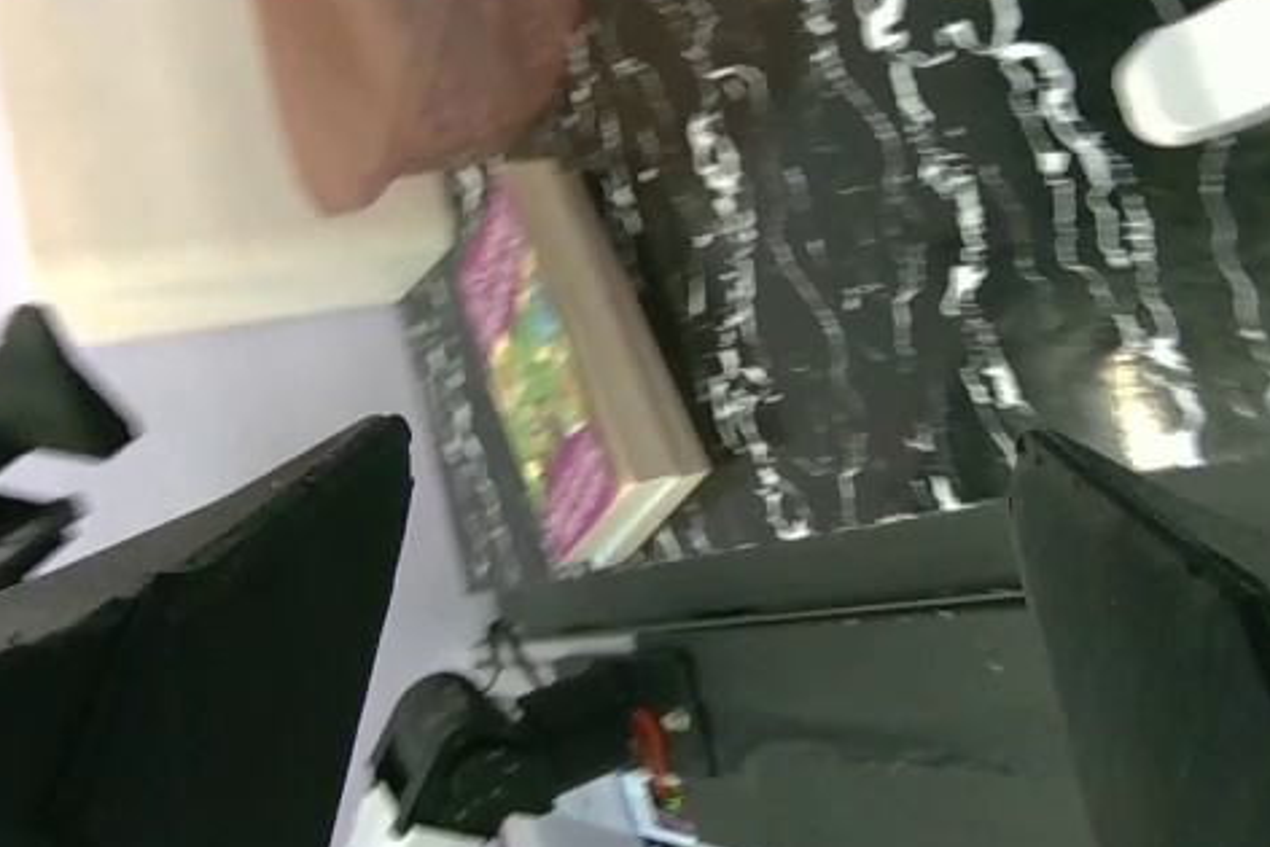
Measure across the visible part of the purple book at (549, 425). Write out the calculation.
Actual size ≈ 20.4 cm
Edge pixels: (479, 218), (591, 546)
Apparent size = √((591 - 479)² + (546 - 218)²) = 347 px
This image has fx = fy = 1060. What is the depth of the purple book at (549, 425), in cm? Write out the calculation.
Depth = focal length · actual size / apparent size = 1060 · 20.4 / 347 = 62.3 cm
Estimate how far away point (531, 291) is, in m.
0.58
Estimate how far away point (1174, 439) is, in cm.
31.6
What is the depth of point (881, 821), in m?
0.46
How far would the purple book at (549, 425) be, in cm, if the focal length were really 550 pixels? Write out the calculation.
Depth = focal length · actual size / apparent size = 550 · 20.4 / 347 = 32.3 cm
